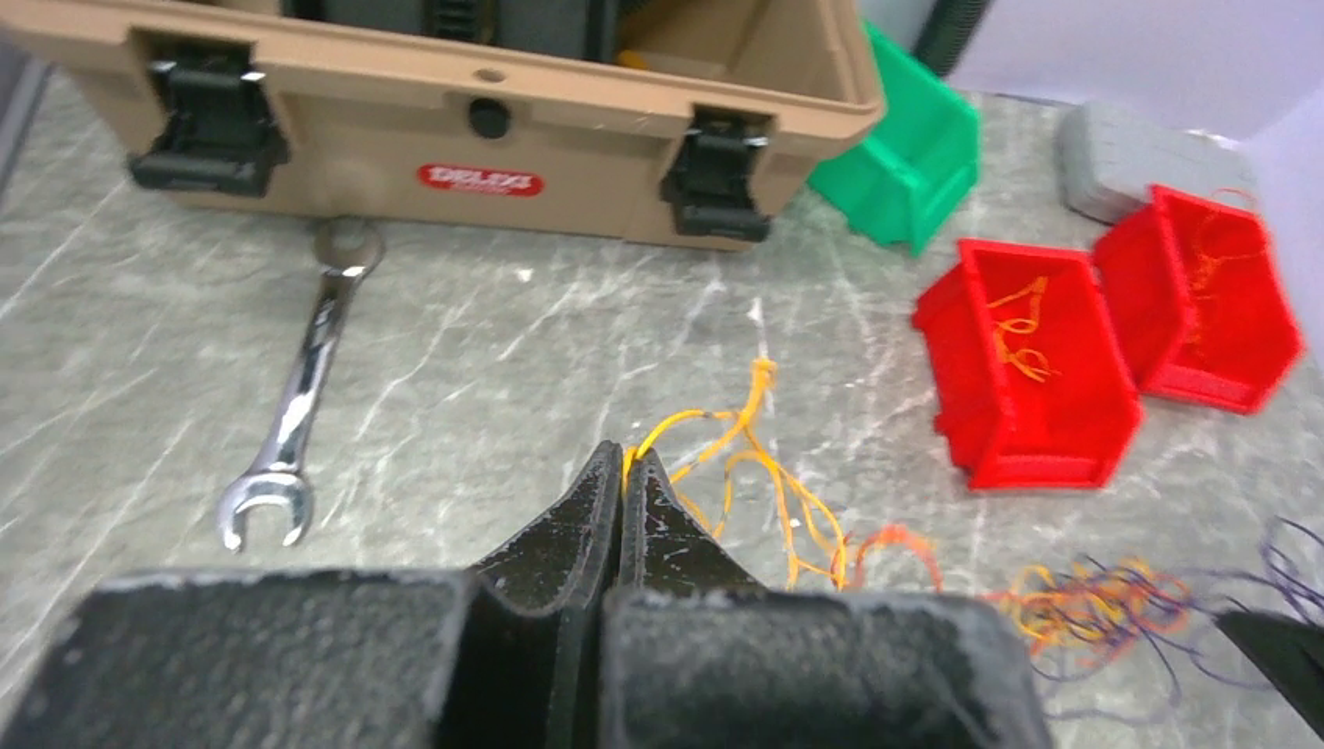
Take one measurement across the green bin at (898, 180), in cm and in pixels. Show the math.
True size ~ 13.4 cm
Edge pixels: (838, 208), (938, 80)
Size in the image = sqrt((938 - 838)**2 + (208 - 80)**2) = 162 px
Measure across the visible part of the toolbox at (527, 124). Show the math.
True size ~ 40.6 cm
Edge pixels: (110, 124), (873, 124)
Size in the image = 873 - 110 = 763 px
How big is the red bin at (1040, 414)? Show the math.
True size ~ 18.5 cm
Edge pixels: (1001, 242), (1052, 487)
Size in the image = sqrt((1052 - 1001)**2 + (487 - 242)**2) = 250 px
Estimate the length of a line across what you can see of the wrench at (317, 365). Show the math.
True size ~ 19.6 cm
Edge pixels: (267, 504), (369, 225)
Size in the image = sqrt((369 - 267)**2 + (504 - 225)**2) = 297 px
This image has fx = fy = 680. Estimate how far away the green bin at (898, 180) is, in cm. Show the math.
Distance from the camera = focal length * true size / size in the image = 680 * 13.4 / 162 = 56.2 cm
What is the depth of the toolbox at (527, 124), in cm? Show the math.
Distance from the camera = focal length * true size / size in the image = 680 * 40.6 / 763 = 36.2 cm
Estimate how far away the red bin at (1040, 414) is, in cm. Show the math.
Distance from the camera = focal length * true size / size in the image = 680 * 18.5 / 250 = 50.3 cm
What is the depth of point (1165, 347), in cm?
53.9
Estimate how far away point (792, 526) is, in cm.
46.4
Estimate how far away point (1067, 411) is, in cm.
52.9
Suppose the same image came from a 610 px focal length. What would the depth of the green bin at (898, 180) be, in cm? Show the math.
Distance from the camera = focal length * true size / size in the image = 610 * 13.4 / 162 = 50.5 cm
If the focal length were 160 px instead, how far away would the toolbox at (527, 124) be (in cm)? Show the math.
Distance from the camera = focal length * true size / size in the image = 160 * 40.6 / 763 = 8.5 cm
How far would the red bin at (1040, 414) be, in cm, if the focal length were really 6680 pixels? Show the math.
Distance from the camera = focal length * true size / size in the image = 6680 * 18.5 / 250 = 494.3 cm
